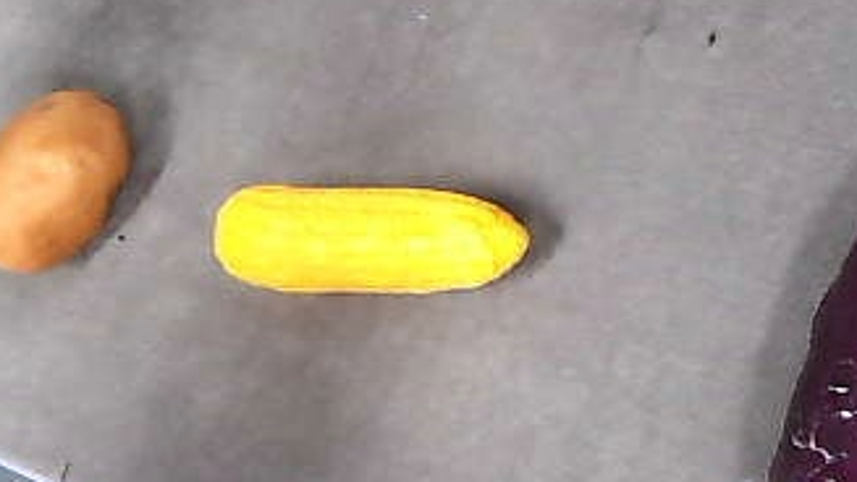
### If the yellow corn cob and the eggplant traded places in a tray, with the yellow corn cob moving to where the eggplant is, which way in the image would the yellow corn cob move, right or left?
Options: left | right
right

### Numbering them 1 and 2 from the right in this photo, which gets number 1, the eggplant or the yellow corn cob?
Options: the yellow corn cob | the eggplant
the eggplant

